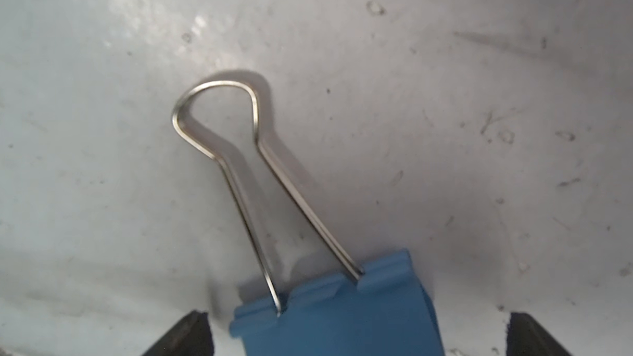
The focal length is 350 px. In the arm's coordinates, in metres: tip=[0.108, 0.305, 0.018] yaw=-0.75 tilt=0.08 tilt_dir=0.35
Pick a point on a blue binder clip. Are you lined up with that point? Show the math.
Blue binder clip: at (349, 339)
Where the gripper would land: (362, 332)
Offset right in the image ~ -0.003 m
Offset up in the image ~ 0.005 m
Image right, in the arm's axes = (cos(yaw), sin(yaw)) = (cos(-0.75), sin(-0.75)) = (0.732, -0.682)
Image up, in the arm's axes = (-sin(yaw), cos(yaw)) = (0.682, 0.732)
Move = offset right * image right + offset up * image up = -0.003 * (0.732, -0.682) + 0.005 * (0.682, 0.732) = (0.001, 0.006) m
Goal = tip + move = (0.108, 0.305) + (0.001, 0.006) = (0.109, 0.311) m
Distance to move = sqrt(0.001**2 + 0.006**2) = 0.006 m
Lined up (within 0.02 m)? 0.006 < 0.02, so yes
